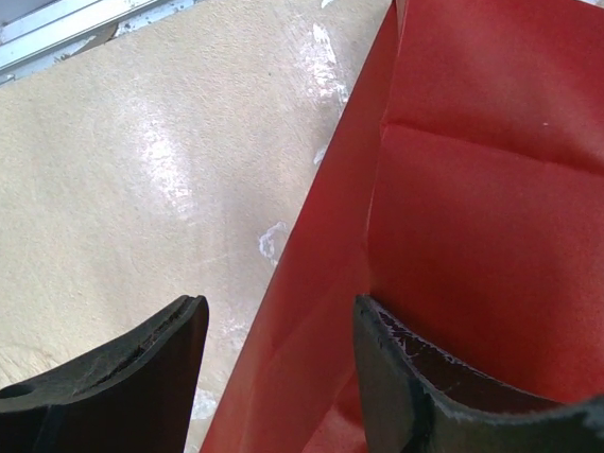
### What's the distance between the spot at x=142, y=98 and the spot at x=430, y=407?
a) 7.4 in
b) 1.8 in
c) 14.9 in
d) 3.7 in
a

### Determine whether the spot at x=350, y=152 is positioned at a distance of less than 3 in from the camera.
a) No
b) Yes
a

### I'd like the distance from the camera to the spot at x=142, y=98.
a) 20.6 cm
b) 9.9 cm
a

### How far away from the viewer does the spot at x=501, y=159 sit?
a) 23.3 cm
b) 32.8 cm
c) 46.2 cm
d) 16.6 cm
d

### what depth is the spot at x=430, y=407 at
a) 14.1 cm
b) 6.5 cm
b

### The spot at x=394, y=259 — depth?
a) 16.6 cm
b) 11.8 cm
a

